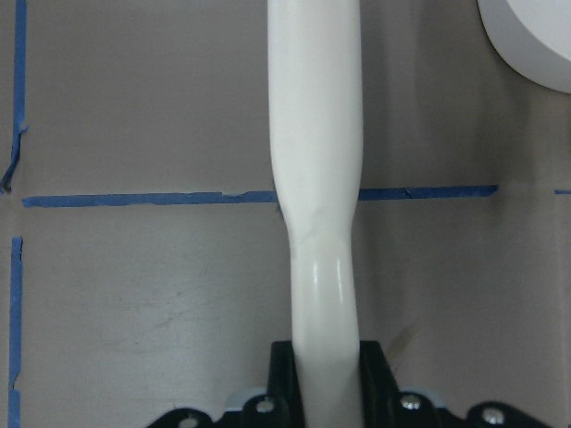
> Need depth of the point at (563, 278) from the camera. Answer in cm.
~38.2 cm
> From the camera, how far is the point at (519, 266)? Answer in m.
~0.382 m
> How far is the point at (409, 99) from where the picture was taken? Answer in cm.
~39.2 cm
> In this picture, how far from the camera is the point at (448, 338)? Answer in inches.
~14.8 in
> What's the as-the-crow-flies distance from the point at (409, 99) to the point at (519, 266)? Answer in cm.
~18.1 cm
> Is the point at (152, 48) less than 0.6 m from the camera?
Yes
